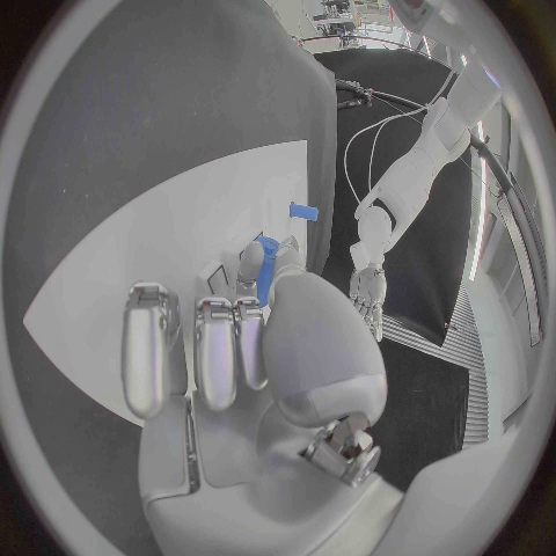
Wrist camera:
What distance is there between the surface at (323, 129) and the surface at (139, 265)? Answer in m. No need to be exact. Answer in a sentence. As the crow flies, the surface at (323, 129) to the surface at (139, 265) is 0.49 m.
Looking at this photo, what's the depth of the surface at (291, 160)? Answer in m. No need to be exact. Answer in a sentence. The camera's distance to the surface at (291, 160) comes out to 0.23 m.
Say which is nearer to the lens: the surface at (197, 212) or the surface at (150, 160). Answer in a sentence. Looking at the surface at (197, 212) and the surface at (150, 160), the camera sits closer to the surface at (150, 160).
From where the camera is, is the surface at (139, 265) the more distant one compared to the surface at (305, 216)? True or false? false
